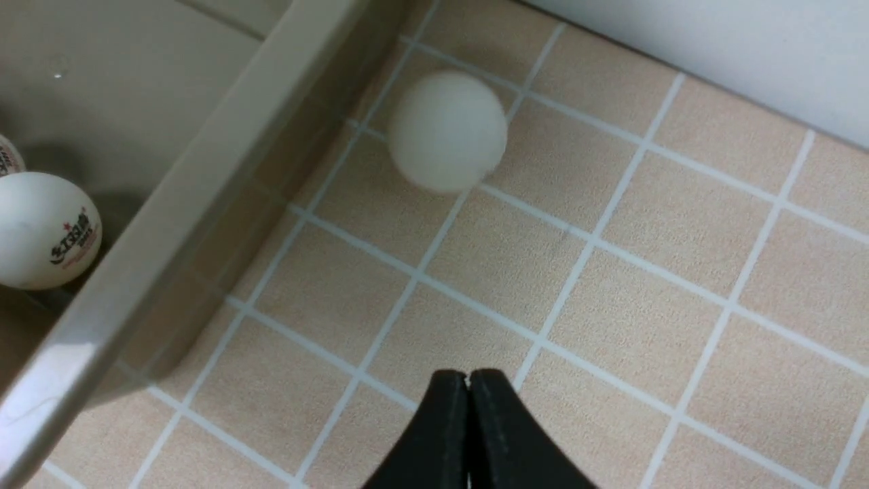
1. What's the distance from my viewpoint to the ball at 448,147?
Roughly 9 inches.
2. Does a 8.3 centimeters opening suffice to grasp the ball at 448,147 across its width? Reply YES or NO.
YES.
